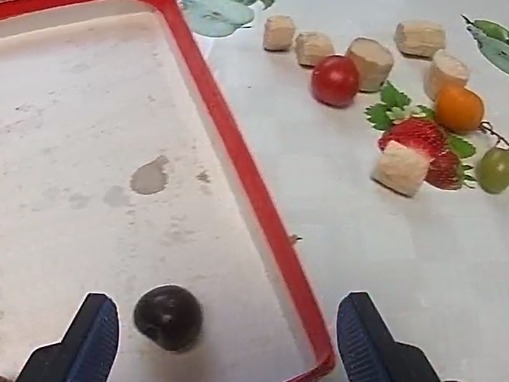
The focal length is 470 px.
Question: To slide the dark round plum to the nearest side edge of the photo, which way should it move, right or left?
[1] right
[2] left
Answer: [2]

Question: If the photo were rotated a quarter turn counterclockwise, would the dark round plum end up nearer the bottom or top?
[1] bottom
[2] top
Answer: [1]

